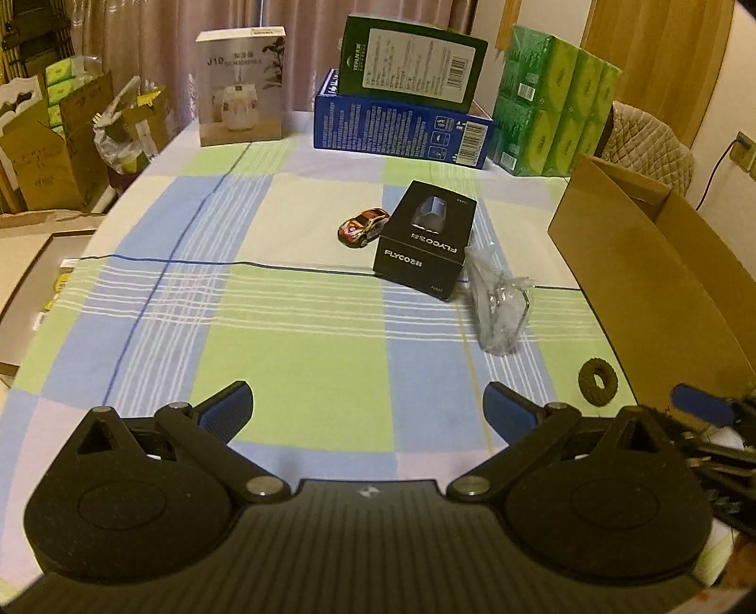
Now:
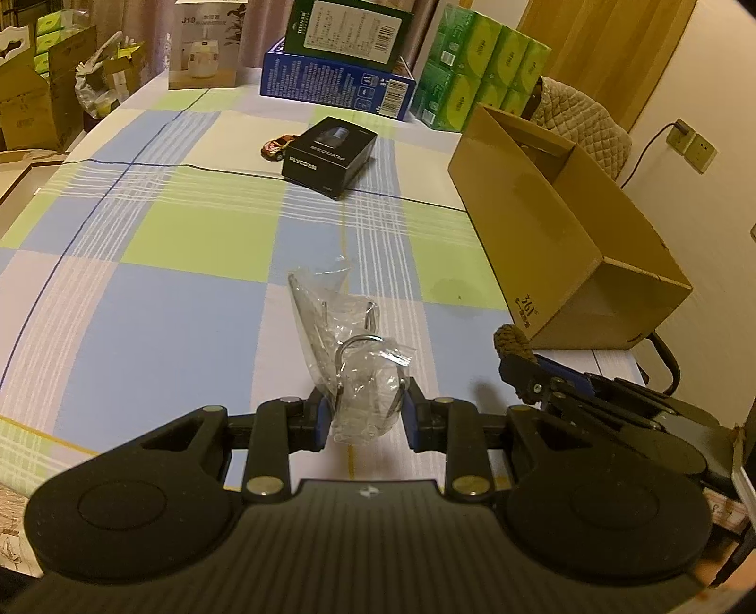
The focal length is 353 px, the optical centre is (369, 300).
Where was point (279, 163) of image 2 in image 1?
[366, 253]
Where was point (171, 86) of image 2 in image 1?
[204, 142]
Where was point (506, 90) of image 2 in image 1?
[584, 123]
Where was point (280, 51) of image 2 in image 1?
[333, 93]
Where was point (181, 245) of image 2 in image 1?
[264, 401]
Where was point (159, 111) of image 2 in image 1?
[194, 177]
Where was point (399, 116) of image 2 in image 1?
[479, 164]
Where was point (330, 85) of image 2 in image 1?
[397, 132]
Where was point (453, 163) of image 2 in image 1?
[555, 224]
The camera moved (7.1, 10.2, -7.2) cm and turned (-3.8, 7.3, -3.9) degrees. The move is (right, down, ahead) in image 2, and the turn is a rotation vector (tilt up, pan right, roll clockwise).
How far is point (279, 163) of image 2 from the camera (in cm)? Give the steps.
In image 1: (366, 253)
Lens distortion: too large to triangulate
Depth ≈ 42.8 cm
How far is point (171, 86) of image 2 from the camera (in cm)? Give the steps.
In image 1: (204, 142)
Lens distortion: too large to triangulate
Depth ≈ 49.9 cm
